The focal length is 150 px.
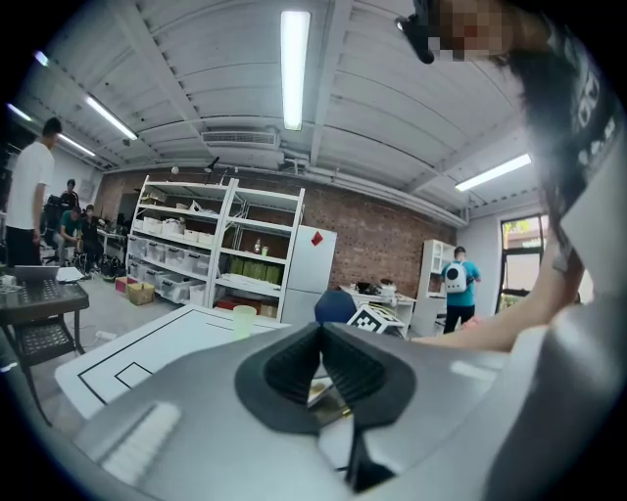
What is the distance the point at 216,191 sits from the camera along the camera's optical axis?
74.66 inches

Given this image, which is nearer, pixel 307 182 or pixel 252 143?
pixel 252 143

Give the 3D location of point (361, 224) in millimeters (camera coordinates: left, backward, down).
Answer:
(-826, -2625, -473)

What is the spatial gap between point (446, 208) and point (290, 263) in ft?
12.459

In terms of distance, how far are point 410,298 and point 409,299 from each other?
0.076 m

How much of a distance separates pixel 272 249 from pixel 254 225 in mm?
603

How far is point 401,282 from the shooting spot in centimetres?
267.2

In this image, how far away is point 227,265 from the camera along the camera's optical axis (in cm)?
219.4

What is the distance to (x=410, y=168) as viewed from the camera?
207.9cm

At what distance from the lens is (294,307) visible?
1.812 metres

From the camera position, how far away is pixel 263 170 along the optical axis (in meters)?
2.350

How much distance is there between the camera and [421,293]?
100.35 inches

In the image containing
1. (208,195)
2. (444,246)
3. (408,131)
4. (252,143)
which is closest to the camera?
(408,131)

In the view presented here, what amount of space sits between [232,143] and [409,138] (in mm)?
2583

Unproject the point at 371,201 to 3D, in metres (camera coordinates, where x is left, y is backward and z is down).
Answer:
(-1.077, -2.676, -0.953)

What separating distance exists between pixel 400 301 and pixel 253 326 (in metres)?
2.180

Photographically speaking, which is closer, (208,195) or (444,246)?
(208,195)

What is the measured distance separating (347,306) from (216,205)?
8.937 feet

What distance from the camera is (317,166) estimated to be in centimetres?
259.6

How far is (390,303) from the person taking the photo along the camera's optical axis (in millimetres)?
1921

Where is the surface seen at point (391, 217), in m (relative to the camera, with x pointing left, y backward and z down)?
(-1.494, -2.709, -0.647)

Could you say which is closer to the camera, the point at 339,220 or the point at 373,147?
the point at 373,147

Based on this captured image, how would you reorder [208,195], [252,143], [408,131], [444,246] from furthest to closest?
[444,246]
[208,195]
[252,143]
[408,131]
